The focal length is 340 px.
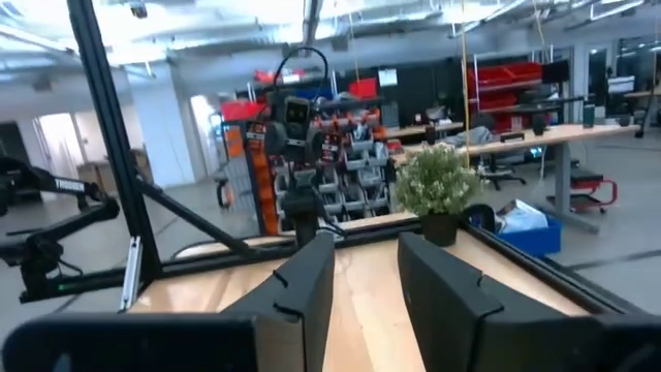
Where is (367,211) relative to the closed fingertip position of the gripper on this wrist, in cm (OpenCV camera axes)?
(24.5, 14.9, 232.3)

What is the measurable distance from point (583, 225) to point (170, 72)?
5.495m

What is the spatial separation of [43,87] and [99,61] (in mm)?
5540

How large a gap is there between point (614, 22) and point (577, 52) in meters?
0.620

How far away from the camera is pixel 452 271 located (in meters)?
0.075

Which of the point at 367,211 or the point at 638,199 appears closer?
the point at 367,211

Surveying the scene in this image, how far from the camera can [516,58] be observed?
4979 millimetres

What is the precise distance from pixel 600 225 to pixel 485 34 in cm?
347.3

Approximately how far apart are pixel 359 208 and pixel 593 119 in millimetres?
1964

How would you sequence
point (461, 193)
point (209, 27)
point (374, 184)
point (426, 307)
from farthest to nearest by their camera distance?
point (209, 27), point (374, 184), point (461, 193), point (426, 307)

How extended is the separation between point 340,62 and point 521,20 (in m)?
2.753

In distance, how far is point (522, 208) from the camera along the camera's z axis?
2389 mm

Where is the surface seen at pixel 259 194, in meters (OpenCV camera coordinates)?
(-0.592, 0.054, 2.736)

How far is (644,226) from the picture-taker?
2473 mm

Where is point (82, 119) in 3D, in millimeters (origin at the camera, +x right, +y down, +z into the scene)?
(-3672, -1011, 4849)

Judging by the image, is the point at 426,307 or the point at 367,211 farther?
the point at 367,211

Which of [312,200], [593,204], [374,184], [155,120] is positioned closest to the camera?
[312,200]

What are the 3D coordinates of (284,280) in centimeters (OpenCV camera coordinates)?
(-1.0, 1.9, 7.0)

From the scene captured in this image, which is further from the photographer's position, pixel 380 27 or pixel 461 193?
pixel 380 27

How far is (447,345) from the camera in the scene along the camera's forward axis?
70 mm

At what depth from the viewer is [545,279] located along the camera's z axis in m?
0.521

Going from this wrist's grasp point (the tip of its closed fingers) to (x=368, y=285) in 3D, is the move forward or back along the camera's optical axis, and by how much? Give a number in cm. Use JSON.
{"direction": "forward", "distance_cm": 48.5}

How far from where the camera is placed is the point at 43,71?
4.654 metres

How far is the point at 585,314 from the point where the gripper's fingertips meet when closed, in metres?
0.484

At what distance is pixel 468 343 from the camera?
62 millimetres

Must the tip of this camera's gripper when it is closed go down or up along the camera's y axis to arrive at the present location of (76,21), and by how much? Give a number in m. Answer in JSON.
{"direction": "up", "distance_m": 0.343}

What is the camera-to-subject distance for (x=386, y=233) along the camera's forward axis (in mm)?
788
